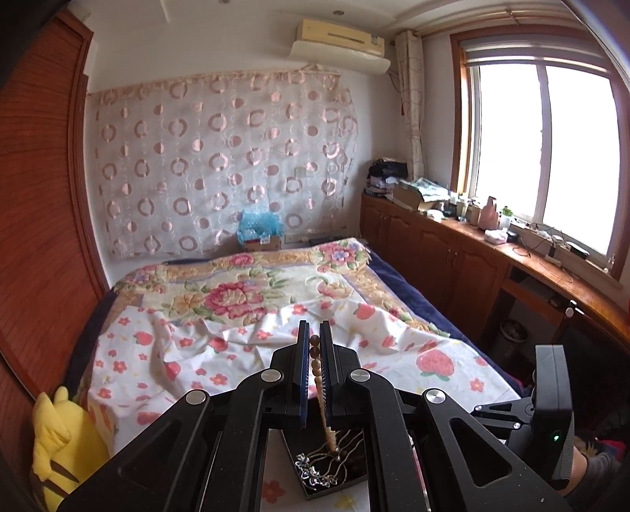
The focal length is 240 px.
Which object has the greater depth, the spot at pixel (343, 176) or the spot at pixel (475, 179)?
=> The spot at pixel (343, 176).
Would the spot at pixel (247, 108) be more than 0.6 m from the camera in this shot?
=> Yep.
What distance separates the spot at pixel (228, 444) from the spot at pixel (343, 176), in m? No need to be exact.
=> 2.2 m.
